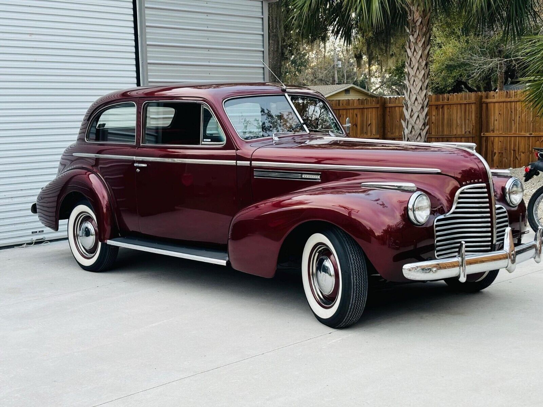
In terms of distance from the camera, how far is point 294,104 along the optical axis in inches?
247

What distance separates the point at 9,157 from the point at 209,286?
408cm

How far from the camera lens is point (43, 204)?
7.45 meters

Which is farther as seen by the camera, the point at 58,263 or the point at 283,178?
the point at 58,263

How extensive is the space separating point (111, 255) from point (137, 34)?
4.42m

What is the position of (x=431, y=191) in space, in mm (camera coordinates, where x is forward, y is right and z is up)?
(4695, 1149, 86)

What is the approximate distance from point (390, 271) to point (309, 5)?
348 inches

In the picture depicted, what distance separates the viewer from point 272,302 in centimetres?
568

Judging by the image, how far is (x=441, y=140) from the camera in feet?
57.4

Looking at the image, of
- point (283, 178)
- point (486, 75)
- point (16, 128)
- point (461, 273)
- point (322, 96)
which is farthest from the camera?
point (486, 75)

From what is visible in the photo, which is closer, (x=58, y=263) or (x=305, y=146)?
(x=305, y=146)

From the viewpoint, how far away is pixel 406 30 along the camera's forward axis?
12.5m

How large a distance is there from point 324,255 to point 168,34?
6626 mm

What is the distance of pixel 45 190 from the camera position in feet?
24.4

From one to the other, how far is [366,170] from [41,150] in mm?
5648

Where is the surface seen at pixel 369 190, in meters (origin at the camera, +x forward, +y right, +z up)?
(4.73, 0.71, 0.10)

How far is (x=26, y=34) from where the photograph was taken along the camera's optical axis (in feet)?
29.0

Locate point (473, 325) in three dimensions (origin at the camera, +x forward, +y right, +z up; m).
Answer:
(4.86, 1.50, -0.91)

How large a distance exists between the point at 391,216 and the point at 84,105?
6292 mm

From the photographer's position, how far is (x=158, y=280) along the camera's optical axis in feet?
21.7

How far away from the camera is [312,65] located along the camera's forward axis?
5581cm

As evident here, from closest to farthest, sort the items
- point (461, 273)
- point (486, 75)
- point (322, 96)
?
point (461, 273), point (322, 96), point (486, 75)

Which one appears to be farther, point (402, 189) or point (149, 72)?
point (149, 72)
